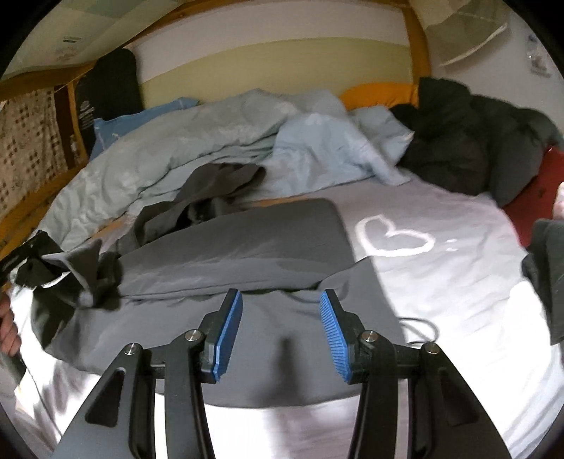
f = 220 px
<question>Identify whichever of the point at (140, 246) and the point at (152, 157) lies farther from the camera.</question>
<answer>The point at (152, 157)</answer>
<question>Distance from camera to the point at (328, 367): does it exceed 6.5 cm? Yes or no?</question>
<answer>Yes</answer>
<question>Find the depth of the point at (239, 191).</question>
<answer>44.7 cm</answer>
